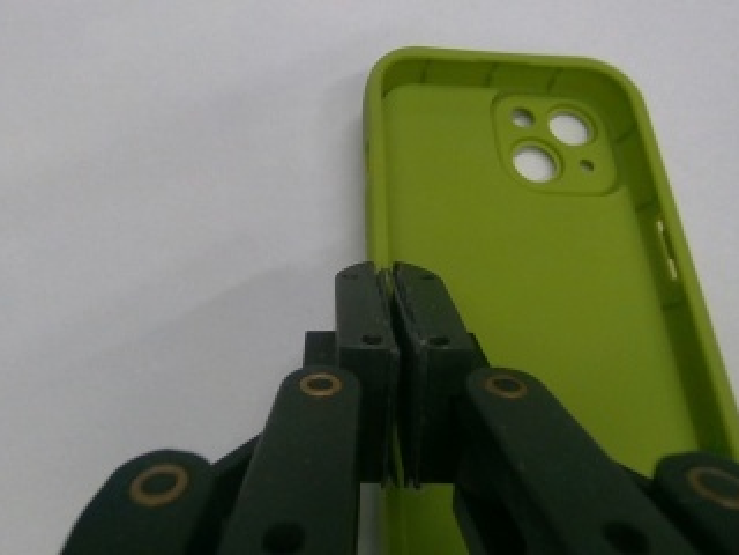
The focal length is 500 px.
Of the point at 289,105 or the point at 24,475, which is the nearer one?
the point at 24,475

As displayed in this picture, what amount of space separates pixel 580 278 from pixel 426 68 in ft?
0.223

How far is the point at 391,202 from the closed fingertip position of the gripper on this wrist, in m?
0.028

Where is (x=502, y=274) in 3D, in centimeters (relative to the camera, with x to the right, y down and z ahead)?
(3.1, -0.1, 12.0)

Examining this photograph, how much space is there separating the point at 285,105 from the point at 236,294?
6.0 centimetres

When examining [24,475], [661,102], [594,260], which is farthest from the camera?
[661,102]

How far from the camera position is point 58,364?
11.1 centimetres

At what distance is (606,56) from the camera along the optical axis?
16.2 centimetres

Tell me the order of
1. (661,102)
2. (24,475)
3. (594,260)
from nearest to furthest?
1. (24,475)
2. (594,260)
3. (661,102)

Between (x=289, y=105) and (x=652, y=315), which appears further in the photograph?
(x=289, y=105)

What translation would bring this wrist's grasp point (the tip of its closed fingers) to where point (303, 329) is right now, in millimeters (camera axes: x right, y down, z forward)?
(-17, 5, 6)

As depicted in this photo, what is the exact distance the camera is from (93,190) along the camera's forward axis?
129 mm

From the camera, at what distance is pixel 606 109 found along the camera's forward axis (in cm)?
14.7

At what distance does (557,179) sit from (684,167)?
0.136 feet

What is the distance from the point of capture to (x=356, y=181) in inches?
5.38

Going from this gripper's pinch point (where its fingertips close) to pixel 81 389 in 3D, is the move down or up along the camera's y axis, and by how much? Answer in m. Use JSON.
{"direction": "down", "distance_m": 0.018}

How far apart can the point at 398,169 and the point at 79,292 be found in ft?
0.279

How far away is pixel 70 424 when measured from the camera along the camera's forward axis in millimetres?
107

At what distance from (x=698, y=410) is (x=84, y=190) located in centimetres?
15.6

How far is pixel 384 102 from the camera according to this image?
0.137 m

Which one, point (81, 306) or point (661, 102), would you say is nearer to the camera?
point (81, 306)

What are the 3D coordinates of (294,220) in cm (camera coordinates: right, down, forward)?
(-2.0, -1.5, 13.1)

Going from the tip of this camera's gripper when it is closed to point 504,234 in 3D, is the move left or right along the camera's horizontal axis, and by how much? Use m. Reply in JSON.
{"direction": "right", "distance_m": 0.031}

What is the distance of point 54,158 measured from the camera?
131 millimetres

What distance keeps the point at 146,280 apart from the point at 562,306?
0.328 feet

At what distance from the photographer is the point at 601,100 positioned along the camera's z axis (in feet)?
0.483

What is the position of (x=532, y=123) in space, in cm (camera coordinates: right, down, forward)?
(4.6, -4.4, 14.6)
